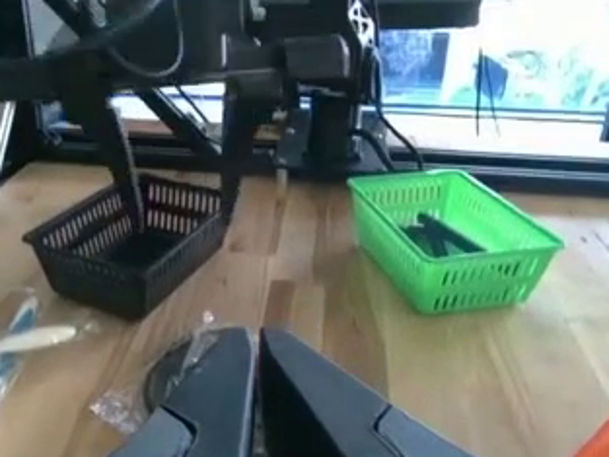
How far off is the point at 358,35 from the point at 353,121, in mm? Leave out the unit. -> 105
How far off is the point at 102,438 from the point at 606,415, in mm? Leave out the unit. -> 301
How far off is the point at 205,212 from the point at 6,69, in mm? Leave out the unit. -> 278
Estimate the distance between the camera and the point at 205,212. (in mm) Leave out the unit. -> 554
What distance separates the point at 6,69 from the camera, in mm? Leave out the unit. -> 289
